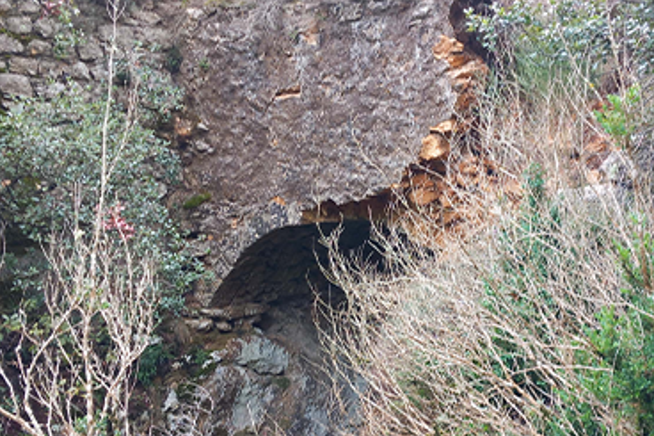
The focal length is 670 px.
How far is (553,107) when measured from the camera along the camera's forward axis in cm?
588

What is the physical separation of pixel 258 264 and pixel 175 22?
3.01 metres

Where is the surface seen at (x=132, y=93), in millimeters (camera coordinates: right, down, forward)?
(-1876, -1204, 6970)

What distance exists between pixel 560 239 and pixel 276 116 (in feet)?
13.8

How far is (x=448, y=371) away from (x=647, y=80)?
114 inches

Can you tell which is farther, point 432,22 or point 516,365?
point 432,22

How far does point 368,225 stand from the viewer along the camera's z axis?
715 cm

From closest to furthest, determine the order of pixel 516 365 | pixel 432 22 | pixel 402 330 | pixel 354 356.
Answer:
pixel 516 365
pixel 402 330
pixel 354 356
pixel 432 22

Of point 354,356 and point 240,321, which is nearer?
point 354,356

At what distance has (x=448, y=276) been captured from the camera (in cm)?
463

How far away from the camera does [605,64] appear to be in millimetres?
6323

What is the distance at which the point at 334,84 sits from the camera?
7.13m

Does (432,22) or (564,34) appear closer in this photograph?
(564,34)

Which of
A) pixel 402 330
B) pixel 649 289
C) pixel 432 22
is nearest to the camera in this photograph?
pixel 649 289

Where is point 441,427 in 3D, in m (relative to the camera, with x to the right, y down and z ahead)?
(0.76, 1.39, 4.32)

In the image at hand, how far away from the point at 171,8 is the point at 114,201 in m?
3.00

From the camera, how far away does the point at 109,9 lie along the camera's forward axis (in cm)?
758

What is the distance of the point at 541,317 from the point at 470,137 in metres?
3.13

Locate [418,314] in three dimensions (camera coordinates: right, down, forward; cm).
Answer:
(65, 67, 465)

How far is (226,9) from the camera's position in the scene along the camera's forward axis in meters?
7.96

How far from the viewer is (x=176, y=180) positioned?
7.45 metres

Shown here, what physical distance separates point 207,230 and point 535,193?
12.6 ft

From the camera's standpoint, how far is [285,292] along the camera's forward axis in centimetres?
769
